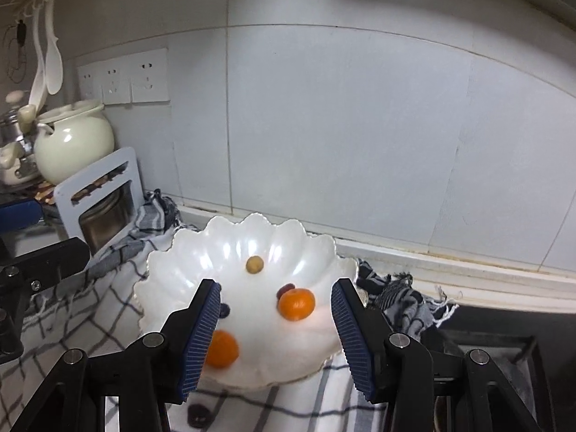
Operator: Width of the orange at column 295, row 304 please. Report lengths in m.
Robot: 0.05 metres
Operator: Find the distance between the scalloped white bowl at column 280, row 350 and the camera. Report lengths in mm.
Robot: 316 millimetres
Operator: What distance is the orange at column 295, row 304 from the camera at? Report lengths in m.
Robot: 0.34 metres
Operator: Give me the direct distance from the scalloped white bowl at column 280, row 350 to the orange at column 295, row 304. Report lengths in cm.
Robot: 6 centimetres
